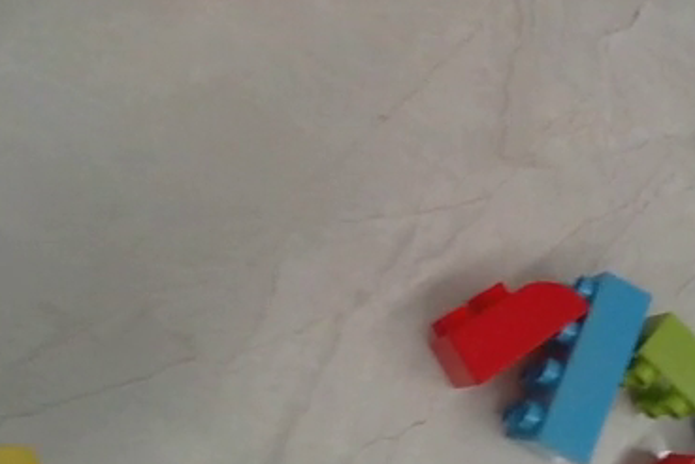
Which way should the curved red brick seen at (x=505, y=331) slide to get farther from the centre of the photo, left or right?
right
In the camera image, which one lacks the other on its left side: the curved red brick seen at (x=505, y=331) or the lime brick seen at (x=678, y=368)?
the curved red brick
